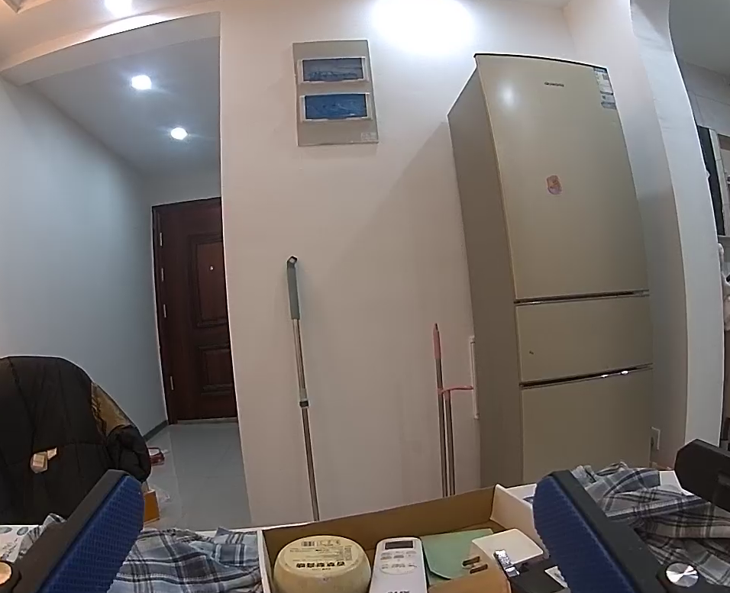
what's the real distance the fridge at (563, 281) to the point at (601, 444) ~0.56 m
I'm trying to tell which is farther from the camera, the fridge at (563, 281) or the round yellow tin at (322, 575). the fridge
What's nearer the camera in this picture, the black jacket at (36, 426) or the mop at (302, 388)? the black jacket
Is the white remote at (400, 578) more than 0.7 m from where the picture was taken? no
